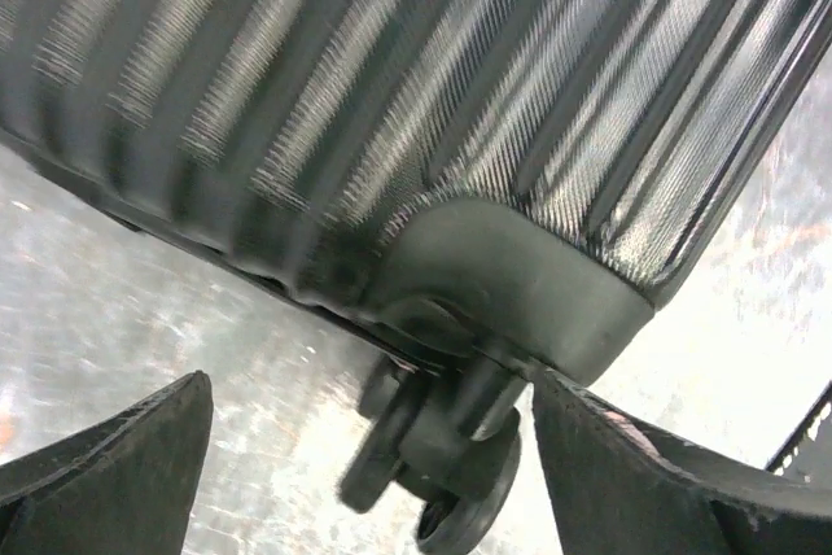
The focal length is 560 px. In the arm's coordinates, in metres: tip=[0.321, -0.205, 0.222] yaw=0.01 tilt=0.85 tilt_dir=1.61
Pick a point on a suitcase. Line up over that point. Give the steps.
Suitcase: pixel (458, 165)
Going straight down, the gripper lands at: (382, 329)
Gap right in the image ≈ 0.022 m
Gap up in the image ≈ 0.054 m
Image right, in the arm's axes = (cos(yaw), sin(yaw)) = (cos(0.01), sin(0.01)) = (1.000, 0.010)
Image up, in the arm's axes = (-sin(yaw), cos(yaw)) = (-0.010, 1.000)
Move = gap right × image right + gap up × image up = 0.022 × (1.000, 0.010) + 0.054 × (-0.010, 1.000) = (0.021, 0.054) m
Goal = tip + move = (0.321, -0.205) + (0.021, 0.054) = (0.342, -0.151) m
Length of the move = √(0.021² + 0.054²) = 0.058 m
Lined up before the move (within 0.02 m)? 0.058 ≥ 0.02, so no
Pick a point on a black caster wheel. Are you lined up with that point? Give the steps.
Black caster wheel: pixel (458, 519)
Going straight down, the gripper lands at: (382, 329)
Gap right in the image ≈ 0.025 m
Gap up in the image ≈ -0.042 m
Image right, in the arm's axes = (cos(yaw), sin(yaw)) = (cos(0.01), sin(0.01)) = (1.000, 0.010)
Image up, in the arm's axes = (-sin(yaw), cos(yaw)) = (-0.010, 1.000)
Move = gap right × image right + gap up × image up = 0.025 × (1.000, 0.010) + (-0.042) × (-0.010, 1.000) = (0.025, -0.042) m
Goal = tip + move = (0.321, -0.205) + (0.025, -0.042) = (0.346, -0.247) m
Length of the move = √(0.025² + (-0.042)²) = 0.049 m
Lined up (within 0.02 m)? 0.049 ≥ 0.02, so no
